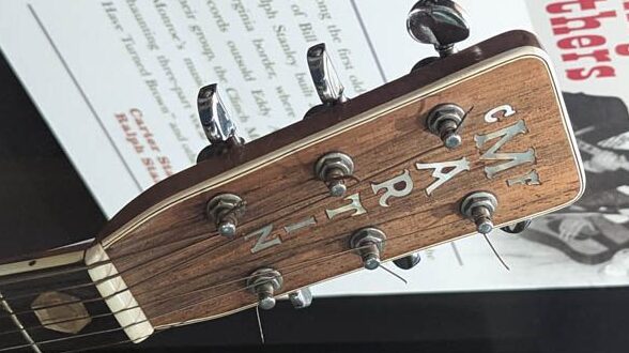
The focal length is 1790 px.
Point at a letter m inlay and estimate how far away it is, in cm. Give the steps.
Location: (504, 155)
Opposite edges: (480, 159), (526, 132)
Size in the image = √((526 − 480)² + (159 − 132)²) = 53 px
Actual size ≈ 2.2 cm
Depth = focal length × actual size / size in the image = 1790 × 2.2 / 53 = 74.3 cm
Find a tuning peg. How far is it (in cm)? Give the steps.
Location: (216, 123)
Opposite edges: (208, 86), (223, 153)
Size in the image = √((223 − 208)² + (153 − 86)²) = 69 px
Actual size ≈ 2.8 cm
Depth = focal length × actual size / size in the image = 1790 × 2.8 / 69 = 72.6 cm
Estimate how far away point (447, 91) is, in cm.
69.0
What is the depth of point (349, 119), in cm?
70.1
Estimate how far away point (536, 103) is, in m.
0.70
